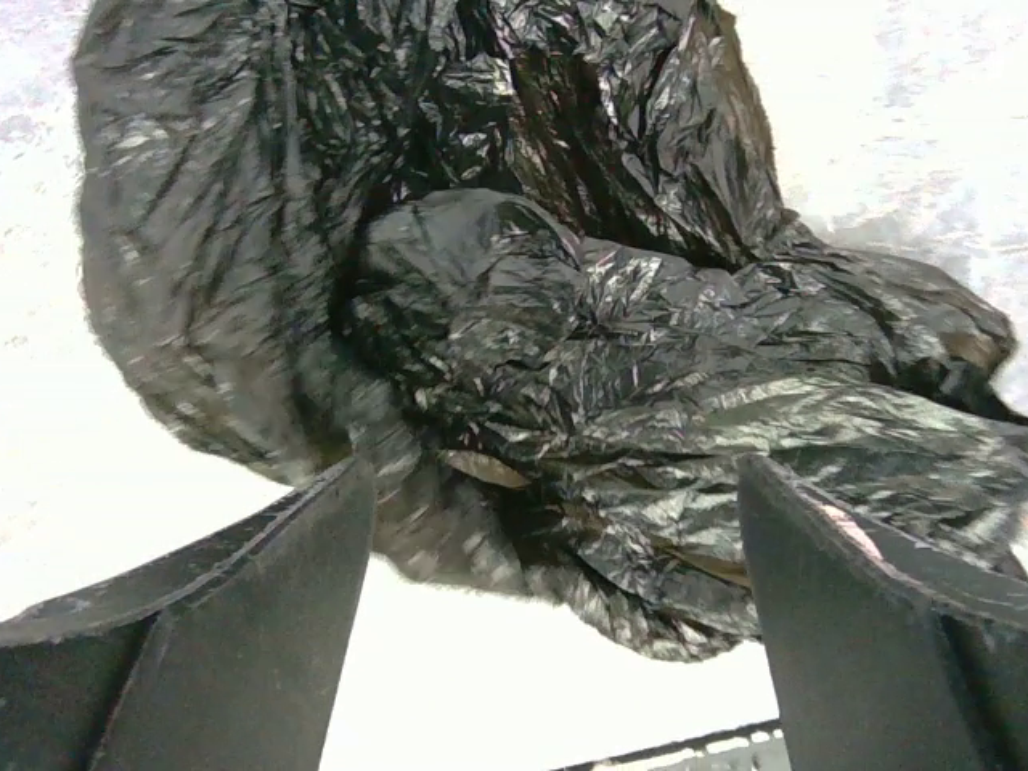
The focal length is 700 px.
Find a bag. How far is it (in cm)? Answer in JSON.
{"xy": [593, 322], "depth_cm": 21.2}
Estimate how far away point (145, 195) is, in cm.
17.4
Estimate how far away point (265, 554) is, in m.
0.095
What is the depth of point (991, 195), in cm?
25.6
